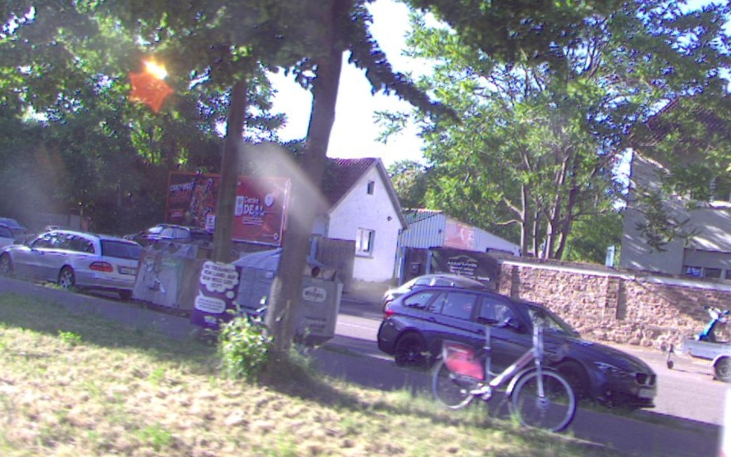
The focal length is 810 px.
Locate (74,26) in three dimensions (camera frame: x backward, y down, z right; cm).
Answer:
(-838, -185, -277)

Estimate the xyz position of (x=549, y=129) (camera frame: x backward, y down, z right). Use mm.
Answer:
(-24297, -2903, 5600)

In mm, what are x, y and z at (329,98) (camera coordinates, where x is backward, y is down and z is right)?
(-8139, -1220, -325)

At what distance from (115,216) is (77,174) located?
5.23 m

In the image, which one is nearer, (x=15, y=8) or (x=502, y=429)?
(x=502, y=429)

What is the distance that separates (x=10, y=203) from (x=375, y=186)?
873 inches

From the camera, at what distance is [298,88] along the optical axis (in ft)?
28.1

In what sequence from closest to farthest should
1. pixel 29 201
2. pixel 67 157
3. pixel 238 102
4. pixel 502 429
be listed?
pixel 502 429
pixel 238 102
pixel 67 157
pixel 29 201

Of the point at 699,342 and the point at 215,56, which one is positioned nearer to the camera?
the point at 215,56

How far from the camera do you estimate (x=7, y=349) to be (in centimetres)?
839

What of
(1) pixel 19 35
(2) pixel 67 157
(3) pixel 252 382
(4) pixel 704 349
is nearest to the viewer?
(3) pixel 252 382

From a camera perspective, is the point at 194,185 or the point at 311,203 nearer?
the point at 311,203

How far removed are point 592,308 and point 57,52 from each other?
19415mm

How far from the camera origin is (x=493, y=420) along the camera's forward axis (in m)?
7.85

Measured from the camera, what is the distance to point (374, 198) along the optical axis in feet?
121

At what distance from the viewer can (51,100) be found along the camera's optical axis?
9500 mm

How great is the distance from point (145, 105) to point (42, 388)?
12.7 feet

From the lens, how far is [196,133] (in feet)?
130

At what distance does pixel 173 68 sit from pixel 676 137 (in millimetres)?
20425

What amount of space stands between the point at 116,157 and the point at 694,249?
2492 centimetres

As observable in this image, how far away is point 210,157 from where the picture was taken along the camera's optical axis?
132 ft

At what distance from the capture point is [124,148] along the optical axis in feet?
115

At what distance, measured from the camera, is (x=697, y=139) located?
25.0m
